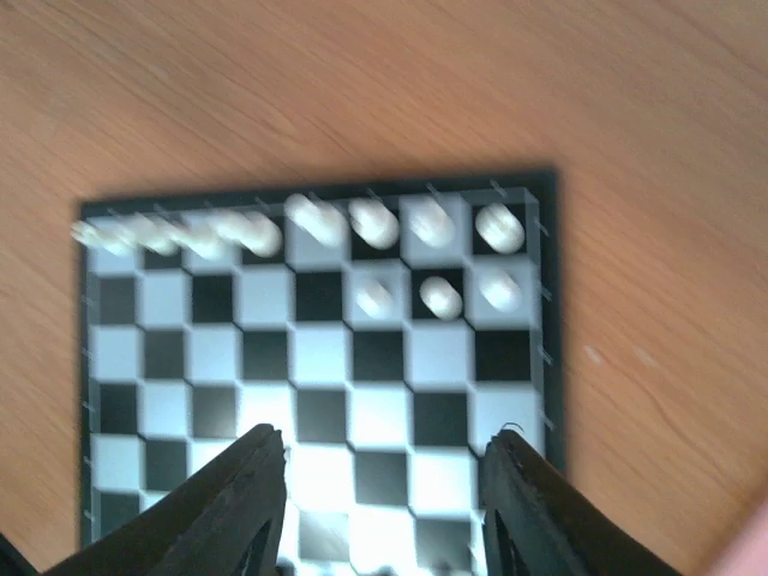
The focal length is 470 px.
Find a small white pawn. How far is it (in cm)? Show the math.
Pixel: (438, 294)
Edge pixels: (424, 282), (457, 315)
Size in the image = √((457 - 424)² + (315 - 282)²) = 47 px
Real size ≈ 2.4 cm
Distance = focal length × real size / size in the image = 470 × 2.4 / 47 = 24.0 cm
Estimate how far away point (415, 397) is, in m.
0.240
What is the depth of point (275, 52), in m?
0.278
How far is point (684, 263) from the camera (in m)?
0.233
